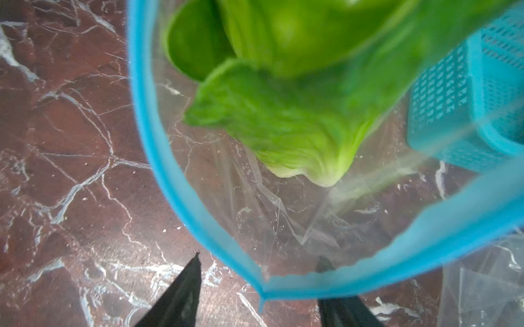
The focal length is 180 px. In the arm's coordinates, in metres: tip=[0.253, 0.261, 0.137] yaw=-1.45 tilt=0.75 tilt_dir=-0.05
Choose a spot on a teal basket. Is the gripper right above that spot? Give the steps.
Teal basket: at (466, 102)
Spot straight below the gripper: (241, 238)
Error right in the picture ≈ 0.208 m
Error up in the picture ≈ 0.124 m
Picture right, in the arm's axes = (cos(yaw), sin(yaw)) = (cos(-1.45), sin(-1.45)) = (0.121, -0.993)
Picture up, in the arm's axes = (-sin(yaw), cos(yaw)) = (0.993, 0.121)
Move = error right · picture right + error up · picture up = 0.208 · (0.121, -0.993) + 0.124 · (0.993, 0.121) = (0.148, -0.192) m
Target = tip + move = (0.253, 0.261) + (0.148, -0.192) = (0.401, 0.069) m
Length of the move = √(0.148² + (-0.192)²) = 0.242 m
Lined up (within 0.02 m)? 0.242 ≥ 0.02, so no
